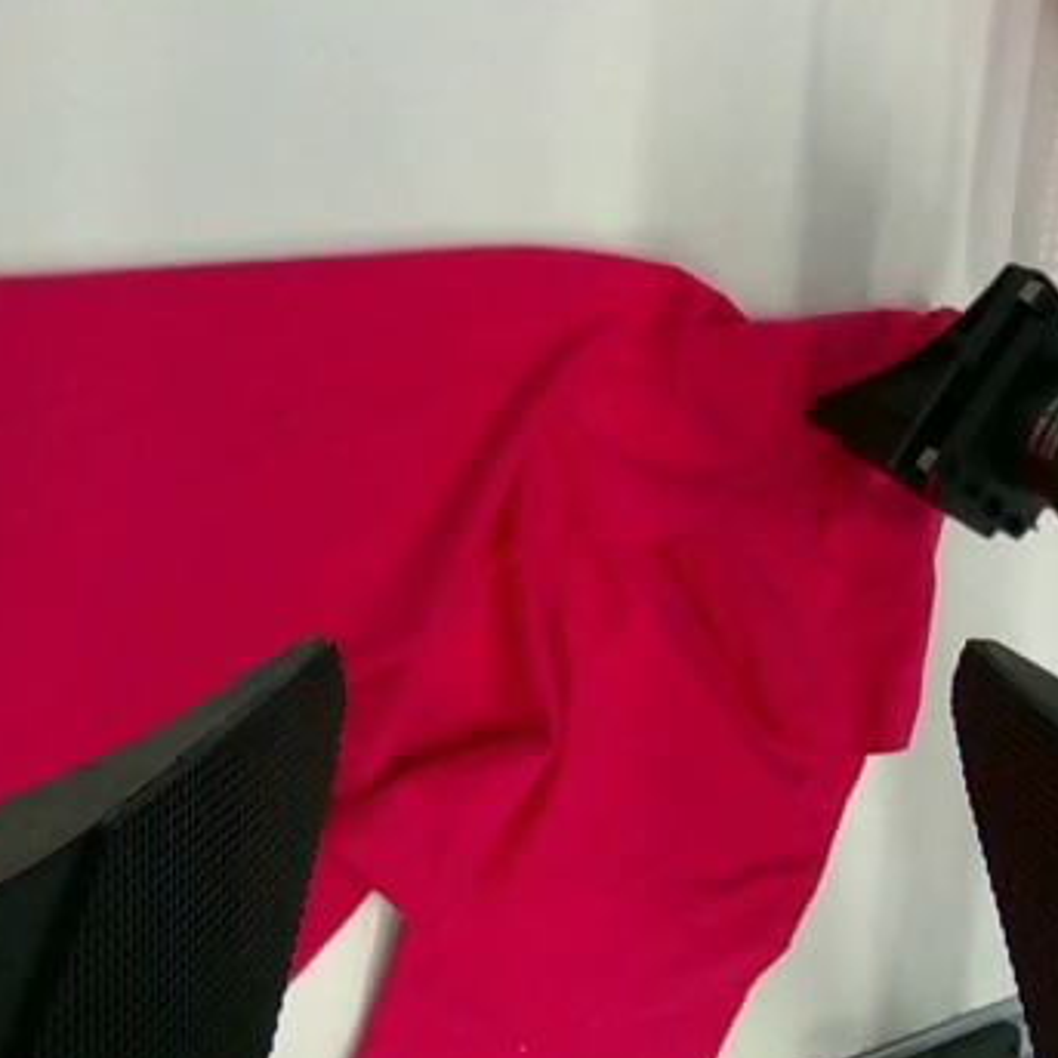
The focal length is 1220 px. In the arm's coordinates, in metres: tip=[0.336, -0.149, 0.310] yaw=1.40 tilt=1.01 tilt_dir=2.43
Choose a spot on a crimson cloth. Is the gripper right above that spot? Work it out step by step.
Crimson cloth: at (1, 522)
Where the gripper would land: (51, 528)
Gap right in the image: about -0.013 m
Gap up in the image: about 0.002 m
Image right, in the arm's axes = (cos(yaw), sin(yaw)) = (cos(1.40), sin(1.40)) = (0.170, 0.985)
Image up, in the arm's axes = (-sin(yaw), cos(yaw)) = (-0.985, 0.170)
Move = gap right * image right + gap up * image up = -0.013 * (0.170, 0.985) + 0.002 * (-0.985, 0.170) = (-0.004, -0.012) m
Goal = tip + move = (0.336, -0.149) + (-0.004, -0.012) = (0.332, -0.161) m
Distance to move = sqrt((-0.004)^2 + (-0.012)^2) = 0.013 m
Lined up (within 0.02 m)? 0.013 < 0.02, so yes
